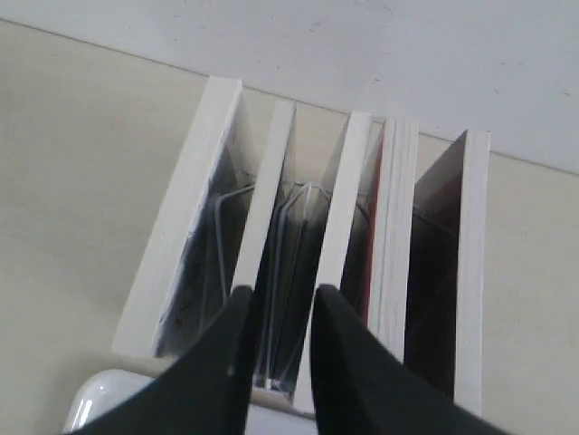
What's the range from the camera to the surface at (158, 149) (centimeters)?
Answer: 46 centimeters
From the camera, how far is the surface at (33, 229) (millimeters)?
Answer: 437 millimeters
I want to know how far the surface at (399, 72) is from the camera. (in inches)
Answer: 15 inches
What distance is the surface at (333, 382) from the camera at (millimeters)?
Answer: 87 millimeters
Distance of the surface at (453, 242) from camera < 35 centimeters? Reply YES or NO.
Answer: YES
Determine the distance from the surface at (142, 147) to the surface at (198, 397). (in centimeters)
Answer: 43 centimeters
